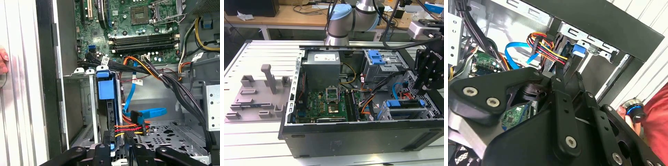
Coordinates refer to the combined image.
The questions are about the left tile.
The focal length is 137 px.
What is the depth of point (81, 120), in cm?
33.2
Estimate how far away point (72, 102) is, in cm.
28.3
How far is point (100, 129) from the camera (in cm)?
20.1
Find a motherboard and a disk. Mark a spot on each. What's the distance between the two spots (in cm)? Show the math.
Motherboard: at (137, 24), depth ≈ 32.4 cm
Disk: at (106, 90), depth ≈ 19.4 cm
Difference in the image plane ≈ 16.8 cm
Depth difference = 32.4 - 19.4 = 13.0 cm
Straight-line distance = √(difference in the image plane² + depth difference²) = √(16.8² + 13.0²) = 21.2 cm
